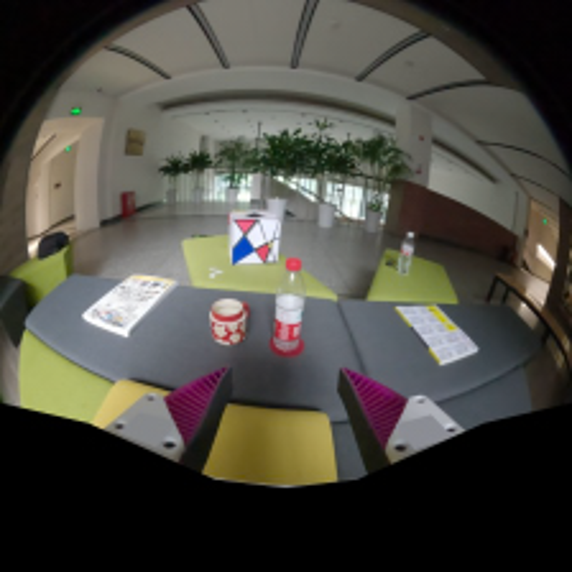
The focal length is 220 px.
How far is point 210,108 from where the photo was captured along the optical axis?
4.320 metres

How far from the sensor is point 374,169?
3.632 metres

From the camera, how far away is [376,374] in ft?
1.599

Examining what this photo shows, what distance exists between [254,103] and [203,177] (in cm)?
257.4

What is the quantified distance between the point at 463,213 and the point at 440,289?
5153mm

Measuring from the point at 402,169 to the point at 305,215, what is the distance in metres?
2.317

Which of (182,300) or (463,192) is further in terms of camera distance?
(463,192)

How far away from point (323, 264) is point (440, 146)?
20.080ft

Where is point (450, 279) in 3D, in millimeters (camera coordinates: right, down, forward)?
(2266, -78, 2463)

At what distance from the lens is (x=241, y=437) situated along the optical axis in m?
0.300

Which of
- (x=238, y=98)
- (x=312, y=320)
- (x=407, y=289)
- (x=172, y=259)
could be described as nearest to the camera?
(x=312, y=320)

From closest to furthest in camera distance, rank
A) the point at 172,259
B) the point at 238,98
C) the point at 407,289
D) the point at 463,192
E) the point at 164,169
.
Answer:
the point at 407,289 → the point at 172,259 → the point at 238,98 → the point at 164,169 → the point at 463,192

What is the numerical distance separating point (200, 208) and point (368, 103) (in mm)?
4748

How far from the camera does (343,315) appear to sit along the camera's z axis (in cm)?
73.2

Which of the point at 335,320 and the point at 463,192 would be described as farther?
the point at 463,192

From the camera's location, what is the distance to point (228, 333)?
51.6 cm

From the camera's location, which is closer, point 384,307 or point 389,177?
point 384,307

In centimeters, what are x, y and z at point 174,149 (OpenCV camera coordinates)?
(-330.5, -403.0, 507.9)

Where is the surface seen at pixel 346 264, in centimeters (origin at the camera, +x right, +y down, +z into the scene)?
(63.0, -22.2, 230.1)

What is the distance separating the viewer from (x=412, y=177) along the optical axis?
358.9cm

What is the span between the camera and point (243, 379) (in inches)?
17.64

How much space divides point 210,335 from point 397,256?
1335 millimetres

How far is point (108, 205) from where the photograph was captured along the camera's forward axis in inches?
131.55
